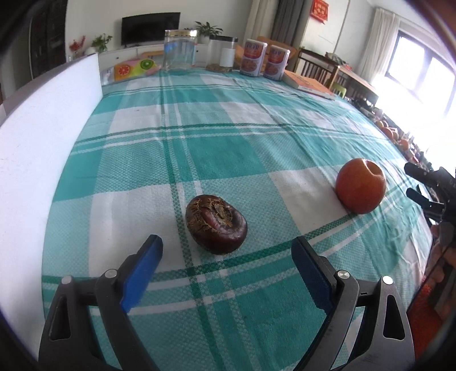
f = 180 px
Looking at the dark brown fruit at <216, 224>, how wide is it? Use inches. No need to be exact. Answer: That'd be about 2 inches.
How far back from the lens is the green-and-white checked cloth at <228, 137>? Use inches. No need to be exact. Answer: Depth: 8 inches.
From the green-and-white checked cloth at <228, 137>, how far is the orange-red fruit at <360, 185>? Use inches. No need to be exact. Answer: That's roughly 7 inches.
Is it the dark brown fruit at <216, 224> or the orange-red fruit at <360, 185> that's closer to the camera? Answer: The dark brown fruit is in front.
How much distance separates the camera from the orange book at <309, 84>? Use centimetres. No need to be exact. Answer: Estimated at 49 centimetres.
